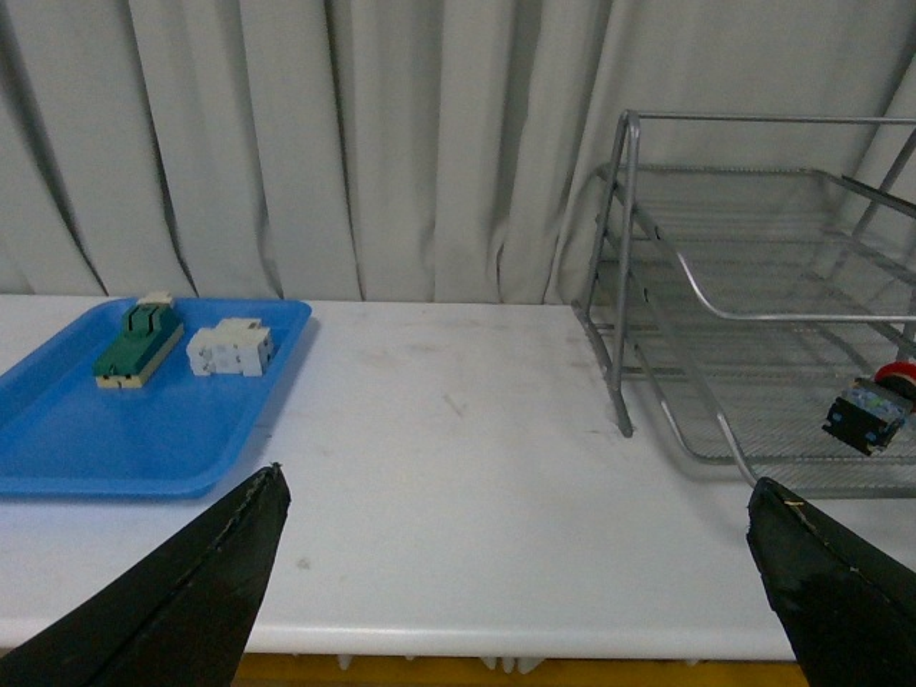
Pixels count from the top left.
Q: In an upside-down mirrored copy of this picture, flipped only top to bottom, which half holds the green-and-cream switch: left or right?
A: left
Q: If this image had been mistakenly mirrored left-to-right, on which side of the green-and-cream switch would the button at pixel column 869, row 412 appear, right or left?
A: left
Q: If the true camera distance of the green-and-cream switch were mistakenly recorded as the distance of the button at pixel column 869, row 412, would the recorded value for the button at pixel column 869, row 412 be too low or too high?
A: too high
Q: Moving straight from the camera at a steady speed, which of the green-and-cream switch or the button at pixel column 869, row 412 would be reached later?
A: the green-and-cream switch
